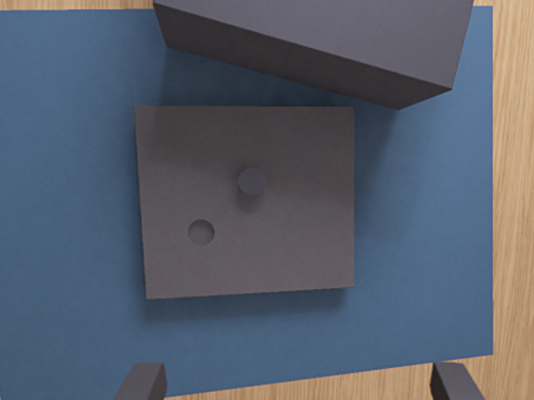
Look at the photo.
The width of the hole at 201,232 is 1.9 cm.
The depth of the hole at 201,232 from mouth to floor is 0.4 cm.
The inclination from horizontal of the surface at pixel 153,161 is 0°.
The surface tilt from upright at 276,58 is 0°.
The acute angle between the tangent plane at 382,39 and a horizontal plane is 0°.
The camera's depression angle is 83°.
